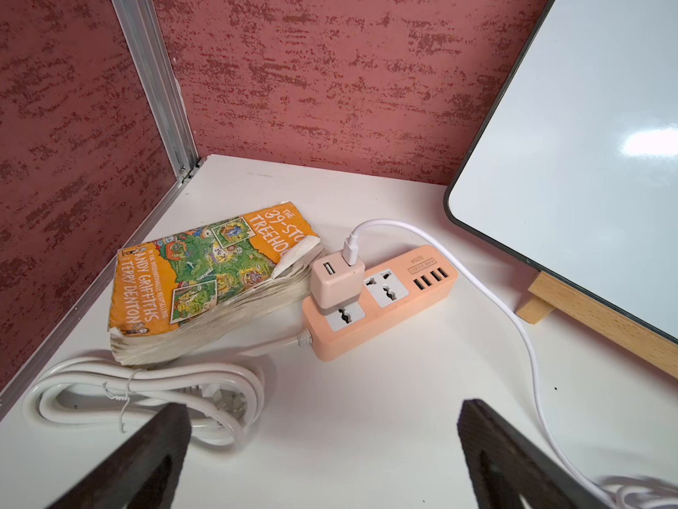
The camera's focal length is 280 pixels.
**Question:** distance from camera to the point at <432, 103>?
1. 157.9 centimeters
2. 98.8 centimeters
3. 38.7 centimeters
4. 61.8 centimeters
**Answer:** 3

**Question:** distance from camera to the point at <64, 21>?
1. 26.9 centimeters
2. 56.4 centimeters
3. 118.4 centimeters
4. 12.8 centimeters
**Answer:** 1

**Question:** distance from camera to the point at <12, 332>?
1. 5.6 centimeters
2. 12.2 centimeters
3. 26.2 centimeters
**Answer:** 3

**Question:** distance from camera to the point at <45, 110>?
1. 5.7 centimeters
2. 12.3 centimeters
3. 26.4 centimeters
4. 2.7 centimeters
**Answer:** 3

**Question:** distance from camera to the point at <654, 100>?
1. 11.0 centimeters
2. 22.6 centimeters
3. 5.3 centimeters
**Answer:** 2

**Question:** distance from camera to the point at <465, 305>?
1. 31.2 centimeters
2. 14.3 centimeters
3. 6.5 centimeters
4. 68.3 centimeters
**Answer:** 1

